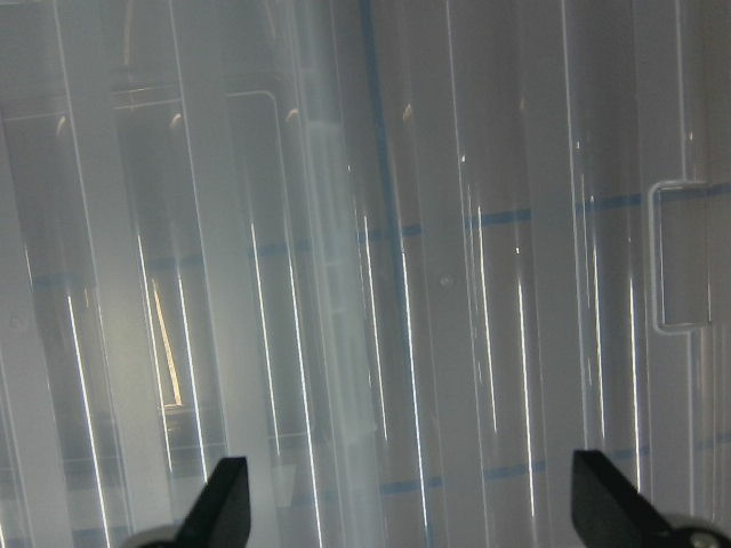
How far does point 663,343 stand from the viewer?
497 mm

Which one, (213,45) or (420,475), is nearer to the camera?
(213,45)

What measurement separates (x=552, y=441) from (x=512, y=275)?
0.541 ft

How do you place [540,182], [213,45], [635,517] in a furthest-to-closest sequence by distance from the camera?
[540,182] > [213,45] > [635,517]

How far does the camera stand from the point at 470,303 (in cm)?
48.4

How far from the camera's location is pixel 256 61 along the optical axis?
44.9 centimetres

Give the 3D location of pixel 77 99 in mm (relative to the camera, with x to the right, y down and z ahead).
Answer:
(-250, -145, 446)

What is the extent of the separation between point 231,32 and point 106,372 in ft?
1.04

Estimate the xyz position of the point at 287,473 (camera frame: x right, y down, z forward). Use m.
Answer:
(-0.079, 0.189, 0.492)

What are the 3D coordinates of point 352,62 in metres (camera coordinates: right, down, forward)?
(-0.017, -0.180, 0.456)

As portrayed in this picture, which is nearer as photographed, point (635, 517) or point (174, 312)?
point (635, 517)

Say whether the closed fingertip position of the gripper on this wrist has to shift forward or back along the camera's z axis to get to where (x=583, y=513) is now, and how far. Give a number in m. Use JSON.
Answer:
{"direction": "back", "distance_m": 0.021}

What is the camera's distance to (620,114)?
47.2cm

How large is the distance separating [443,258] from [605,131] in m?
0.18

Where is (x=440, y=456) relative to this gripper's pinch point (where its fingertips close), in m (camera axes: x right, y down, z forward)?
(0.053, 0.115, 0.339)

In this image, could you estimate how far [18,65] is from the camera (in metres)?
0.44

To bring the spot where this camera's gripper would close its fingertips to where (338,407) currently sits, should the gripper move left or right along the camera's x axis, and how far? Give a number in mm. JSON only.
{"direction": "left", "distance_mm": 42}

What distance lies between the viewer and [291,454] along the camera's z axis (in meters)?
0.49

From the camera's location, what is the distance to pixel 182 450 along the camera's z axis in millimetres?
484

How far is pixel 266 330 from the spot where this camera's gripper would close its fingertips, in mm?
334

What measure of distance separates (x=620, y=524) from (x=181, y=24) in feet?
1.55

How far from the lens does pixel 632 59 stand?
467 mm

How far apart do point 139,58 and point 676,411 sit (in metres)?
0.58

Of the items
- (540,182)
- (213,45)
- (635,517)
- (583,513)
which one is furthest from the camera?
(540,182)

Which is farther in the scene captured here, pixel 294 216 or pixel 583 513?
pixel 294 216

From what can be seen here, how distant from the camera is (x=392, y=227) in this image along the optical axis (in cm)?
47.4

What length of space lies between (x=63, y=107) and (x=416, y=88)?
30.2 cm
